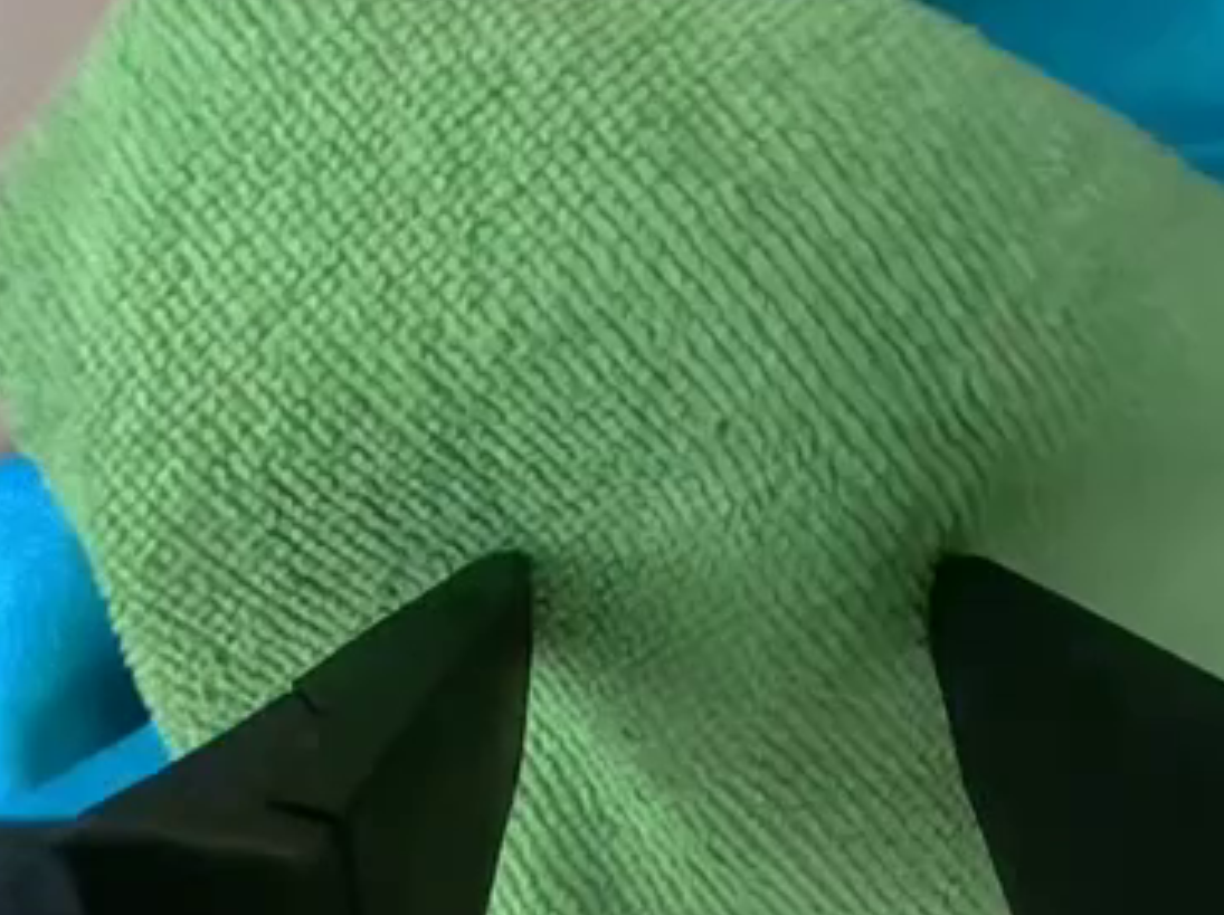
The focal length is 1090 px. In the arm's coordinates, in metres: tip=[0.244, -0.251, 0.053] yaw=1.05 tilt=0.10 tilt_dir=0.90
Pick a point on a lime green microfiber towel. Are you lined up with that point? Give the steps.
Lime green microfiber towel: pixel (675, 350)
Going straight down, the gripper lands at: (748, 610)
Offset right in the picture ≈ -0.007 m
Offset up in the picture ≈ 0.027 m
Picture right, in the arm's axes = (cos(yaw), sin(yaw)) = (cos(1.05), sin(1.05)) = (0.498, 0.867)
Picture up, in the arm's axes = (-sin(yaw), cos(yaw)) = (-0.867, 0.498)
Move = offset right · picture right + offset up · picture up = -0.007 · (0.498, 0.867) + 0.027 · (-0.867, 0.498) = (-0.027, 0.007) m
Target = tip + move = (0.244, -0.251) + (-0.027, 0.007) = (0.217, -0.244) m
Distance to move = √((-0.027)² + 0.007²) = 0.028 m
Lined up (within 0.02 m)? 0.028 ≥ 0.02, so no
